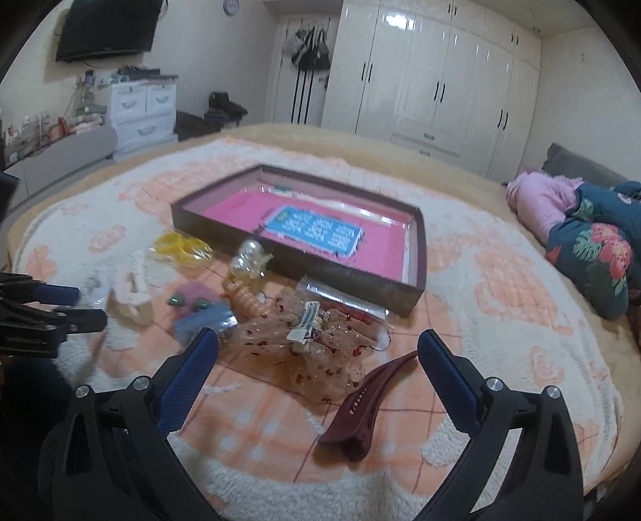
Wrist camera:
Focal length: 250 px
Question: I'd like the distance from the camera to point column 492, row 156. Use metres. A rough figure will do.
Answer: 2.1

Question: Work out how far point column 149, row 201 is from the camera's viewpoint. Use metres. A rough figure will do.
Answer: 0.3

Question: Compared with point column 163, row 136, is point column 303, row 83 closer to the camera? Answer yes or no.
Answer: no

Question: Kindly provide the distance between point column 163, row 136 and point column 192, row 322. Use metres. A rough figure will do.
Answer: 1.7

Question: Is point column 184, row 73 farther from the camera than point column 247, row 73, or is it the other way around?
Answer: point column 247, row 73

Question: Not the pixel distance, the real one: how far is point column 303, row 83 from point column 492, row 156? Use metres. A rough figure will do.
Answer: 2.6

